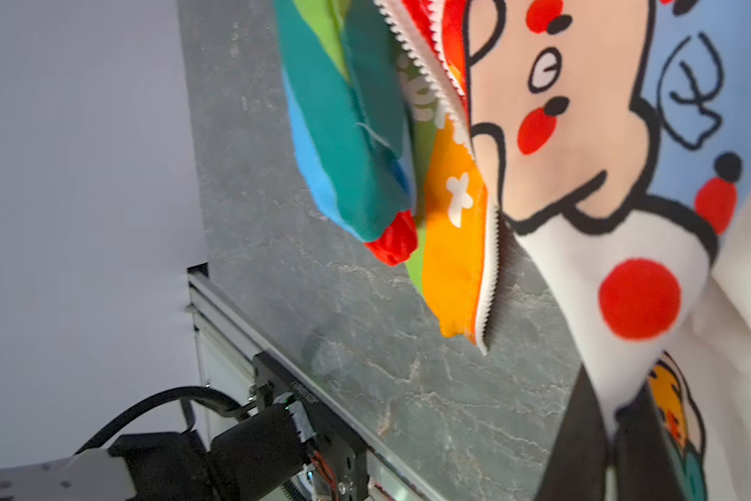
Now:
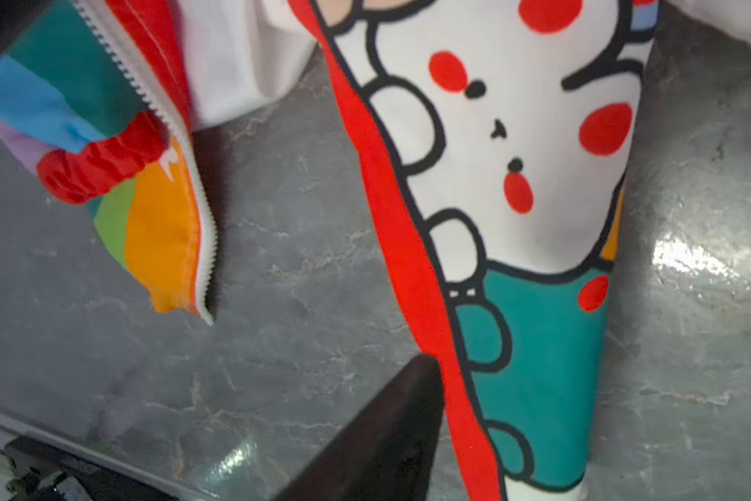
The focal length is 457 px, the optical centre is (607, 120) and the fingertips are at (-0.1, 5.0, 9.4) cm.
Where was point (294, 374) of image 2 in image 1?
[510, 386]
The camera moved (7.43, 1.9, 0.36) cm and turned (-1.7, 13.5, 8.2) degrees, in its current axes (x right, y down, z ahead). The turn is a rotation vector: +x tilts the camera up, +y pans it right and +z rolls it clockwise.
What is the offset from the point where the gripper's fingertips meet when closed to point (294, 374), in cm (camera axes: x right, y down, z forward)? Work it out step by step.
Same point in image 1: (510, 386)
Lens distortion: small
Corrected for the turn = (510, 386) rotated by (1.7, -13.5, -8.2) degrees = (434, 406)
Parallax in x = 434 − 294 = 140 px
Pixels from centre = 434 − 607 = -173 px
Depth = (focal length × move right − pixels from centre × move ahead) ÷ parallax = (457 × 7.43 − (-173) × 0.36) ÷ 140 = (3395.51 − (-62.28)) ÷ 140 = 3457.79 ÷ 140 = 24.7 cm
Right of the camera ≈ -17.0 cm
Down from the camera ≈ 12.9 cm
From the fingertips = (right, down, depth) − fingertips = (-17.0, 12.9, 24.7) − (-0.1, 5.0, 9.4) = (-16.9, 7.9, 15.3) cm
If I closed now, would that point be between the fingertips? no
